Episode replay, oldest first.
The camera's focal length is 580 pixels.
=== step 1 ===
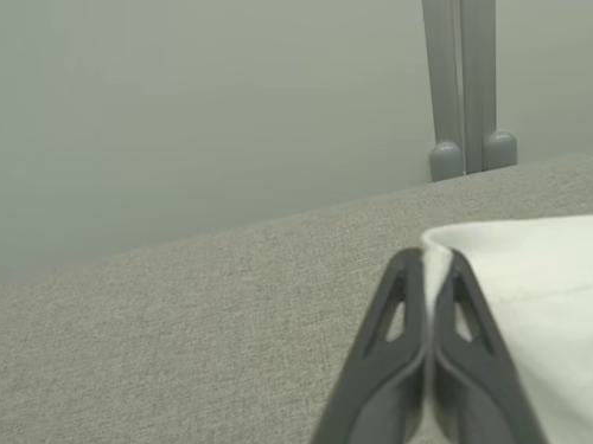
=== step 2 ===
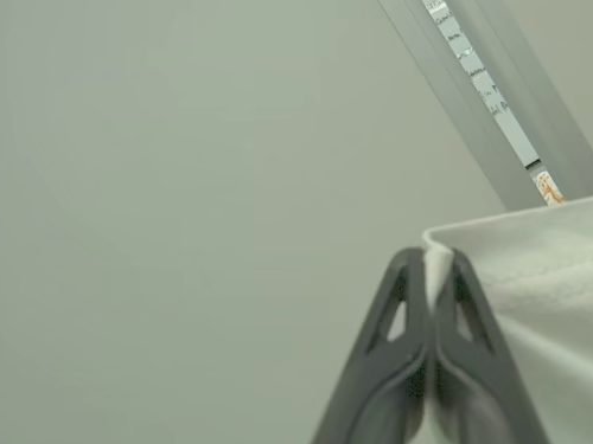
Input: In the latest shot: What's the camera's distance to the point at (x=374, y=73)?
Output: approximately 0.476 meters
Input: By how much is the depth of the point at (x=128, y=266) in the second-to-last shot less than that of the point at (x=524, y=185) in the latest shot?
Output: 0.063 meters
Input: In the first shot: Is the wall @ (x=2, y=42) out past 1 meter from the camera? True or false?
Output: false
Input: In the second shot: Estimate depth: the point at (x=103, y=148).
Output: approximately 0.496 meters
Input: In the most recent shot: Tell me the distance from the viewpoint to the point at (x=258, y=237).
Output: approximately 0.469 meters
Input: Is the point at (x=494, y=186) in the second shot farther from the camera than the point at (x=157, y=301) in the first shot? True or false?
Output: true
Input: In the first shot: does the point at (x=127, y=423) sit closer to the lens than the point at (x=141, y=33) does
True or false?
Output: true
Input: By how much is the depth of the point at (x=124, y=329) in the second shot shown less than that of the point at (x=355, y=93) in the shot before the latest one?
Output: 0.170 meters
